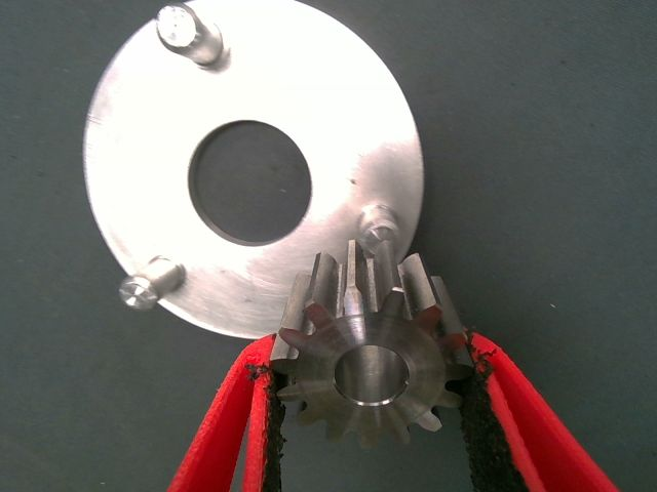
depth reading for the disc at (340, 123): 15.0 cm
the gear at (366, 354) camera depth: 8.2 cm
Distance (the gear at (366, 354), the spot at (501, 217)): 10.7 cm
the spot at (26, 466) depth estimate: 21.7 cm
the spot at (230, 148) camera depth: 16.0 cm
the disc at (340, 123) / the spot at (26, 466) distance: 25.0 cm
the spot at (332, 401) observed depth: 8.2 cm
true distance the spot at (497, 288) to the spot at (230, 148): 12.7 cm
